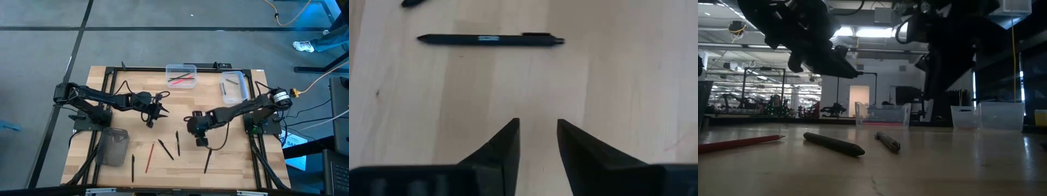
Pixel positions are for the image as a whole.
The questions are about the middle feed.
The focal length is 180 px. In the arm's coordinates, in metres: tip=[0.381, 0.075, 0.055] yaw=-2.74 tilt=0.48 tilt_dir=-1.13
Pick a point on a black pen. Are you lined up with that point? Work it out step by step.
Black pen: pixel (489, 39)
Where the gripper would land: (535, 124)
Gap right in the image ≈ -0.044 m
Gap up in the image ≈ 0.083 m
Image right, in the arm's axes = (cos(yaw), sin(yaw)) = (cos(-2.74), sin(-2.74)) = (-0.920, -0.391)
Image up, in the arm's axes = (-sin(yaw), cos(yaw)) = (0.391, -0.920)
Move = gap right × image right + gap up × image up = -0.044 × (-0.920, -0.391) + 0.083 × (0.391, -0.920) = (0.073, -0.059) m
New position = tip + move = (0.381, 0.075) + (0.073, -0.059) = (0.454, 0.016) m
Distance to move = √(0.073² + (-0.059)²) = 0.094 m
Lined up (within 0.02 m)? 0.094 ≥ 0.02, so no
